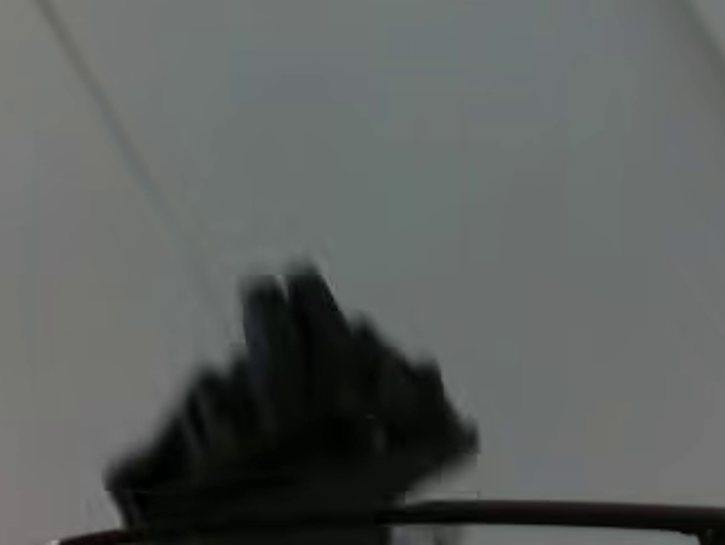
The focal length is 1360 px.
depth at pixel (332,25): 82.3 cm
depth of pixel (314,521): 44.1 cm
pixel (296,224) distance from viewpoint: 80.7 cm
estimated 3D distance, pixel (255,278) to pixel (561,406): 19.9 cm
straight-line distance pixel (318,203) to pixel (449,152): 8.7 cm
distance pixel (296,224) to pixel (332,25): 12.4 cm
